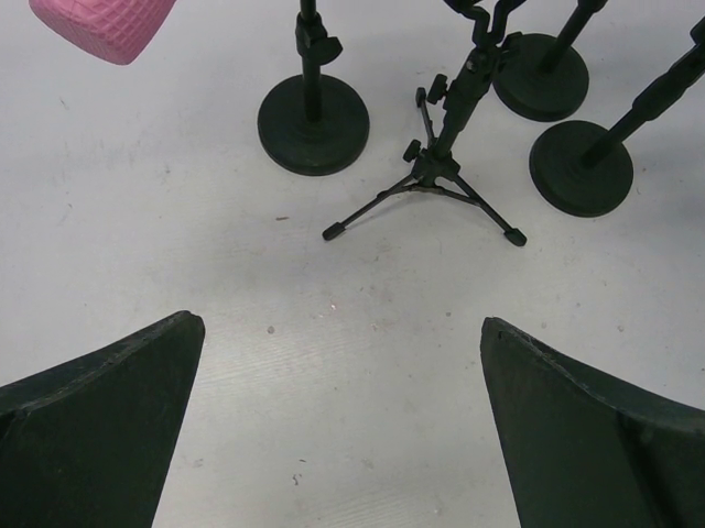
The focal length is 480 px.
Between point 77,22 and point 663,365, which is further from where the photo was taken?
point 663,365

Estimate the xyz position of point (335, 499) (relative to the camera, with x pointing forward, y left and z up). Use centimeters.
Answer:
(40.0, 1.4, -20.0)

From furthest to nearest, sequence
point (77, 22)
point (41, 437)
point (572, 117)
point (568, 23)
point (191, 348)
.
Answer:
point (572, 117), point (568, 23), point (77, 22), point (191, 348), point (41, 437)

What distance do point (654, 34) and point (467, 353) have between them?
0.467 m

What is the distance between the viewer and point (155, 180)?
0.472 m

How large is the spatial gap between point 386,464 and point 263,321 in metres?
0.167

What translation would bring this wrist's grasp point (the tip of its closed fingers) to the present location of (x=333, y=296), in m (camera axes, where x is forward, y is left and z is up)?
(0.302, 0.014, -0.012)

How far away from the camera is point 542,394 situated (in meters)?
0.099

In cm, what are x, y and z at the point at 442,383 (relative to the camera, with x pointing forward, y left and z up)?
(43.5, -8.2, -11.0)

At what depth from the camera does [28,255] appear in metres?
0.441

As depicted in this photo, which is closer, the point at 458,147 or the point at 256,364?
the point at 256,364

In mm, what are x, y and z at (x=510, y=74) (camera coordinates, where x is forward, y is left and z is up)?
(523, -174, 209)

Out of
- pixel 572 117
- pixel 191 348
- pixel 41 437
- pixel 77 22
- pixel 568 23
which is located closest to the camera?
pixel 41 437

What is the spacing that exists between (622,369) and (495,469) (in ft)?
0.524

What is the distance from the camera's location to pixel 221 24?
53.2 cm

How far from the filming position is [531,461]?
10.4 centimetres

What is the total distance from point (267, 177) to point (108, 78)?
0.667 feet

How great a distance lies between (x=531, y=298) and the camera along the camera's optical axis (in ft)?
1.527

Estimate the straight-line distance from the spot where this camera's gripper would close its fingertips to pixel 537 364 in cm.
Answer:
6.5

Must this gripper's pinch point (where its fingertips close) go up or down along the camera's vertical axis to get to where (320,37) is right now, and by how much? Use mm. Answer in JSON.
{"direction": "up", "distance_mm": 189}

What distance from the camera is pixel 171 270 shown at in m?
0.447

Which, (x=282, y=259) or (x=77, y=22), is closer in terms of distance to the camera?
(x=77, y=22)

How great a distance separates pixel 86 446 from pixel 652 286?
528 millimetres

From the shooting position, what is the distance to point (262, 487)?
398 millimetres

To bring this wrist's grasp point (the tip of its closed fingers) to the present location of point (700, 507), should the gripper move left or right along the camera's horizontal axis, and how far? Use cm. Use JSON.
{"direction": "right", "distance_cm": 4.6}

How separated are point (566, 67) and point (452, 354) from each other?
1.147 ft

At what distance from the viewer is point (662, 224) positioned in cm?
50.0
